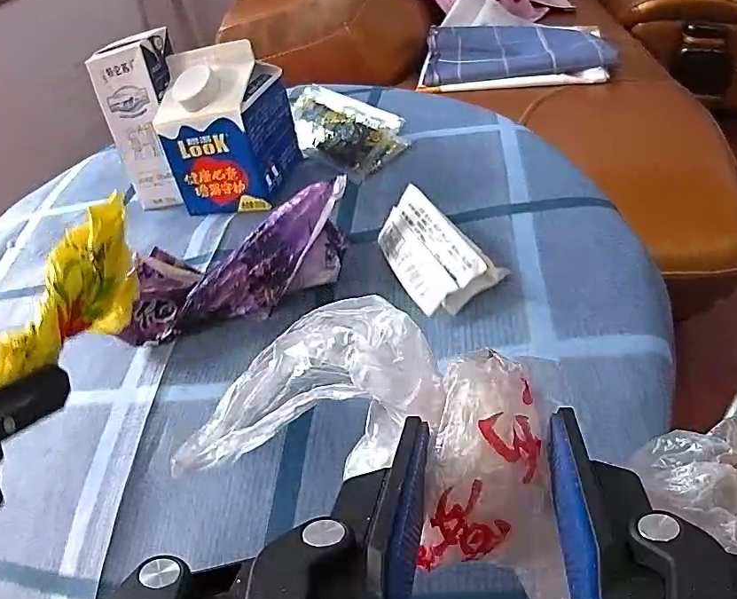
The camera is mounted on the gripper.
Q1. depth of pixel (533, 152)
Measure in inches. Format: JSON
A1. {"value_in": 13.2}

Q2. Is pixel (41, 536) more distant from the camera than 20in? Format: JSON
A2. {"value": false}

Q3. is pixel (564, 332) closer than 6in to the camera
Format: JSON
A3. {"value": false}

